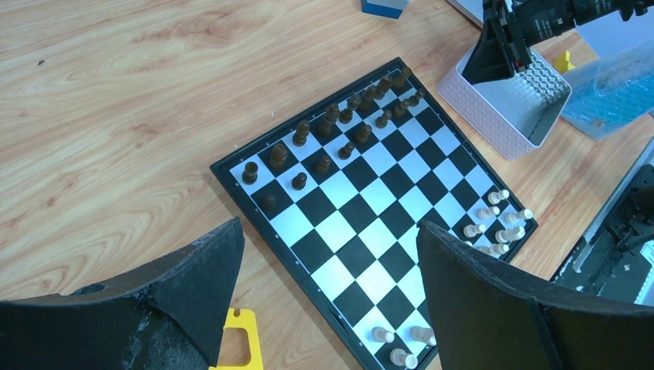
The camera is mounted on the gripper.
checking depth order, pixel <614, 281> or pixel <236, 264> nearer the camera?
pixel <236, 264>
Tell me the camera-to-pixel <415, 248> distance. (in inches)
15.7 inches
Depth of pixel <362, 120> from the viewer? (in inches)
17.2 inches
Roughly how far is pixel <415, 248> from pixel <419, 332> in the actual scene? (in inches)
3.7 inches
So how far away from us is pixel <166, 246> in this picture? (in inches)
13.4 inches
